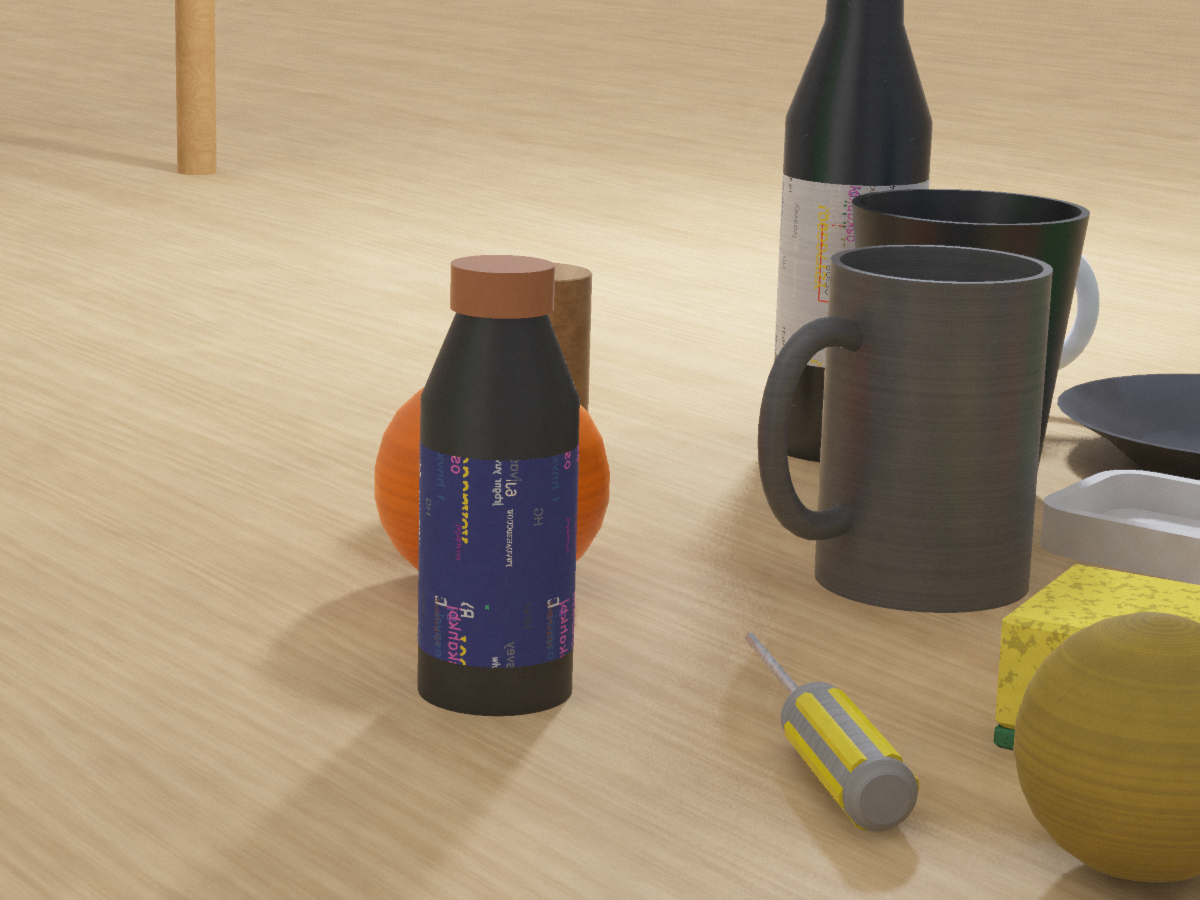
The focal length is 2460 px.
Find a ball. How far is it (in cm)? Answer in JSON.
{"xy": [1118, 746], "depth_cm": 58.3}
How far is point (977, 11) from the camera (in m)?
3.58
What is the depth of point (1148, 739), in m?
0.58
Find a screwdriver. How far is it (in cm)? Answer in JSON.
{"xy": [844, 750], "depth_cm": 64.4}
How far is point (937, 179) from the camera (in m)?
1.84
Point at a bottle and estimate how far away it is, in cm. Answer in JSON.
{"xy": [498, 497], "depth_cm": 69.9}
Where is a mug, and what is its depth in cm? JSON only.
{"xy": [919, 426], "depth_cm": 80.7}
